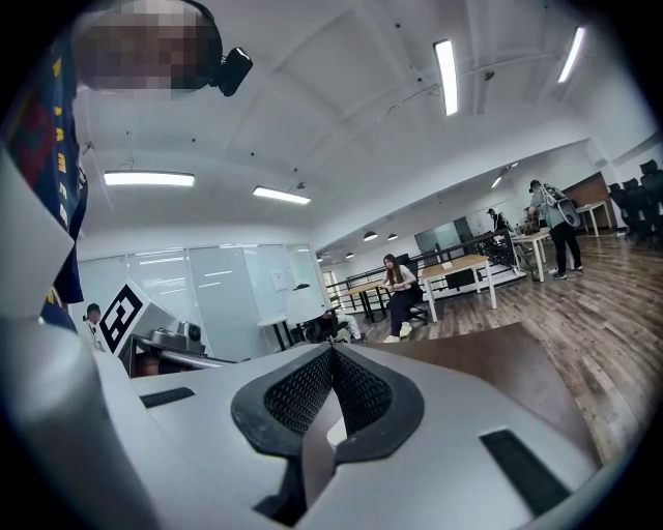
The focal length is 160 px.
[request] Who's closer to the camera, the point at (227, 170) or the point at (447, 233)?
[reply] the point at (227, 170)
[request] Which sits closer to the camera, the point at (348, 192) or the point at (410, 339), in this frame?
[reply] the point at (410, 339)
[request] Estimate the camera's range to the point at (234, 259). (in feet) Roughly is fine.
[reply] 9 feet
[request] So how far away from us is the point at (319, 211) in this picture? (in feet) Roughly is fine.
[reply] 15 feet
